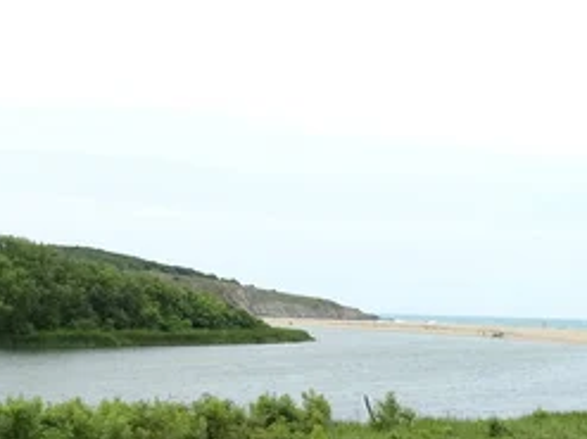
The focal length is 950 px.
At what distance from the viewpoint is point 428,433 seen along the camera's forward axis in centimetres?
1791

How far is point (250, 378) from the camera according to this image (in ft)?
148

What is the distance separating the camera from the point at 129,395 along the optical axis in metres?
33.6

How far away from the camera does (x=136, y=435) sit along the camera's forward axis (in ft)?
40.1

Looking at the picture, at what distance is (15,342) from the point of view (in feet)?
248

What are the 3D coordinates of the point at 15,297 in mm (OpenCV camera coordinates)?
(-22908, 6447, 76570)

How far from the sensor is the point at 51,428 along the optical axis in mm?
11556

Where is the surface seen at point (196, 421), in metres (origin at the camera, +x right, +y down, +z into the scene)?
(-1.39, 2.88, 13.28)

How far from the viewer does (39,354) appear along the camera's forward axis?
6829cm

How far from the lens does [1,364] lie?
54498 millimetres

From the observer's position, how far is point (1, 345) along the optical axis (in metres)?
74.3

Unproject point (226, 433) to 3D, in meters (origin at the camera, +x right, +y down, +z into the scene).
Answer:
(-0.99, 3.18, 13.85)
